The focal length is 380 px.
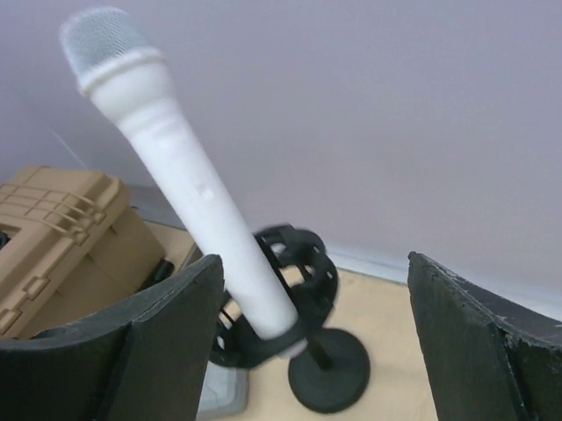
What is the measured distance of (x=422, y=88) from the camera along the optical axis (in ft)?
1.081

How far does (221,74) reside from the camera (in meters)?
0.443

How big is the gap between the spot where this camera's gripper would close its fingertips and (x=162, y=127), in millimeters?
128

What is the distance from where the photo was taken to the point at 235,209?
0.784 feet

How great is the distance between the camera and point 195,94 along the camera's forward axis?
1.614 feet

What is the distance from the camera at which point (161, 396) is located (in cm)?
9.0

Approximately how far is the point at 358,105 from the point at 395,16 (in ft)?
0.324

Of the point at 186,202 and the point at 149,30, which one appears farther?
the point at 149,30

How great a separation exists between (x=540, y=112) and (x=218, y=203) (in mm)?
267

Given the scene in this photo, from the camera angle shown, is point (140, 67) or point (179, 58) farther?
point (179, 58)

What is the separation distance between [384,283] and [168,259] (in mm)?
411

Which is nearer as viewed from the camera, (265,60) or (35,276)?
(265,60)

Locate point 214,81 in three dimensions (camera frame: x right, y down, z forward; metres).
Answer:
(-0.077, -0.152, 0.457)

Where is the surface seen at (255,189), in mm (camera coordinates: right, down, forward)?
(-39, -33, 599)

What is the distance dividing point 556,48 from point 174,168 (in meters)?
0.274

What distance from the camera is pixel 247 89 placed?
1.446 ft

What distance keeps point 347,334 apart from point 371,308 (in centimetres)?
5.7

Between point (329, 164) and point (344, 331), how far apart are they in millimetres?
228

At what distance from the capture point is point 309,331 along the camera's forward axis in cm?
24.4

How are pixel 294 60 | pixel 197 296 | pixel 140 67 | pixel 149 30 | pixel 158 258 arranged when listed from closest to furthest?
pixel 197 296 → pixel 140 67 → pixel 294 60 → pixel 149 30 → pixel 158 258

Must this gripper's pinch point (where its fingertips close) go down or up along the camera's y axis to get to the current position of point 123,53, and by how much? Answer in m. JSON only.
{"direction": "up", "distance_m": 0.109}

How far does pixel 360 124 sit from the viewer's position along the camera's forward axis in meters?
0.396

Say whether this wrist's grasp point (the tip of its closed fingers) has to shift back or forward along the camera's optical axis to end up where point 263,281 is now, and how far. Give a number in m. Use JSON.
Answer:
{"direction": "forward", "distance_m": 0.091}

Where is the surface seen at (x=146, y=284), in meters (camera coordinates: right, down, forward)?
(-0.237, 0.132, 0.698)

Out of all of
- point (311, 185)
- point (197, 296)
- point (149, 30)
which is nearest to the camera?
point (197, 296)

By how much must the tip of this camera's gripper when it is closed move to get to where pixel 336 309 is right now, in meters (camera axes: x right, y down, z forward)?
(0.071, 0.117, 0.406)

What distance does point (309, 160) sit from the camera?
1.583ft
